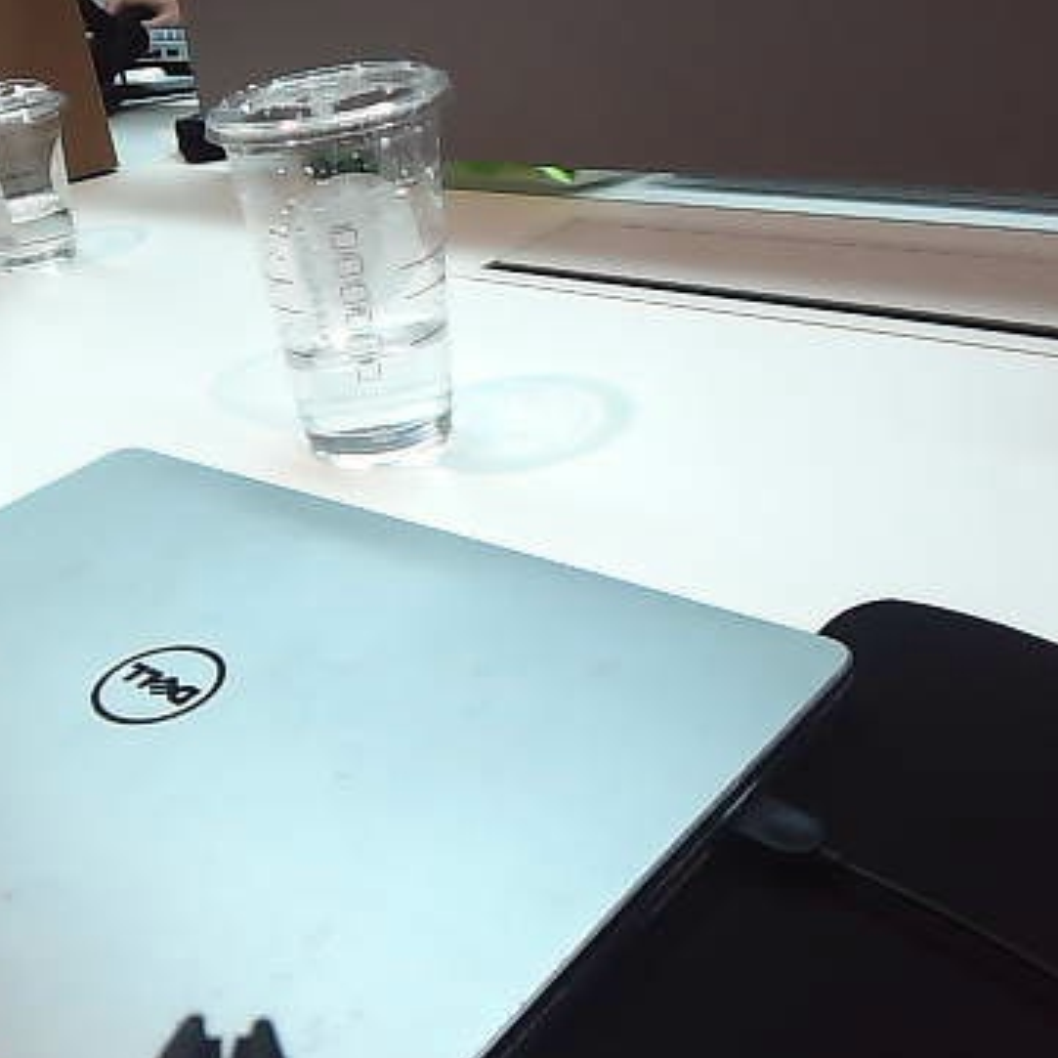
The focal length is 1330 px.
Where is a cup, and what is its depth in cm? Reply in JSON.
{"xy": [329, 148], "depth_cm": 47.6}
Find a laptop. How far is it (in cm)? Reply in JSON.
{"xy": [180, 737], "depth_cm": 36.9}
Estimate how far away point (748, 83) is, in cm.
74.1
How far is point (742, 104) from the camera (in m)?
0.749
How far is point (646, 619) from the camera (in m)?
0.383
